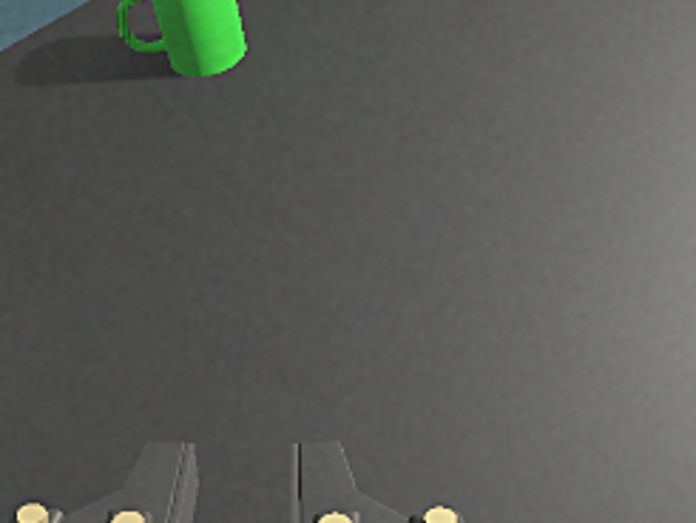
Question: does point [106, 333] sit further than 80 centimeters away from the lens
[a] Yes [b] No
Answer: b

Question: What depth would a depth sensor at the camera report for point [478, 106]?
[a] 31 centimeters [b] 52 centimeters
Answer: b

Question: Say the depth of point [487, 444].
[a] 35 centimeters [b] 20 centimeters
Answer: a

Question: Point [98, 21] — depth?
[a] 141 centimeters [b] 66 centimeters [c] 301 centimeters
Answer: b

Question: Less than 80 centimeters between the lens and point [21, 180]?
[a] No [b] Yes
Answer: b

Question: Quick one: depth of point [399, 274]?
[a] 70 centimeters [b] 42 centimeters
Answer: b

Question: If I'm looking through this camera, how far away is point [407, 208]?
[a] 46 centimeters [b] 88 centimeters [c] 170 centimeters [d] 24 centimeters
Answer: a

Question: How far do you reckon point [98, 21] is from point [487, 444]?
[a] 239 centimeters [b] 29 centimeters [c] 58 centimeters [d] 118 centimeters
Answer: c

